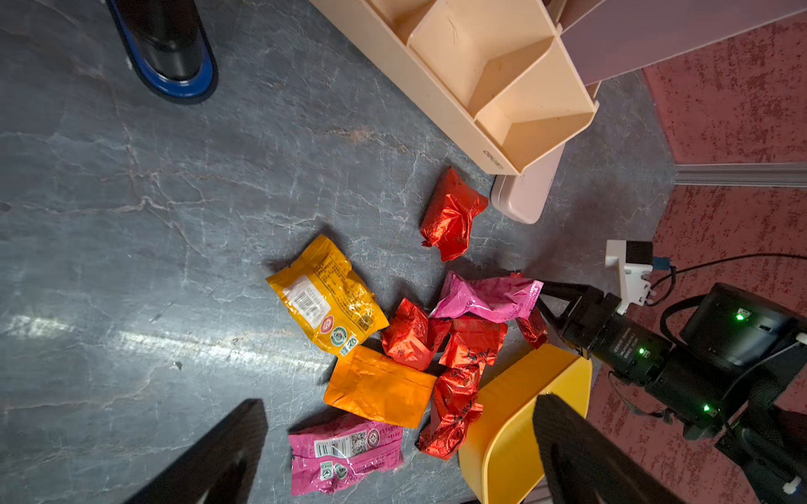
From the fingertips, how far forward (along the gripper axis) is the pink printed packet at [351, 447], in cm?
Around 9.3cm
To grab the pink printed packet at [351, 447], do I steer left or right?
Left
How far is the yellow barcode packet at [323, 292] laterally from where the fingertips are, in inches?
Left 2.3in
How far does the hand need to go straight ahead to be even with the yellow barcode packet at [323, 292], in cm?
Around 11.7cm
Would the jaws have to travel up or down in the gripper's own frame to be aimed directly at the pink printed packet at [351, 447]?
Down
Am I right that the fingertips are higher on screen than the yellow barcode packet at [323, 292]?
No
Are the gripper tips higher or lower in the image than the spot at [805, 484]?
Higher
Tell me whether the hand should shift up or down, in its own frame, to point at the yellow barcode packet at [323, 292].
Down
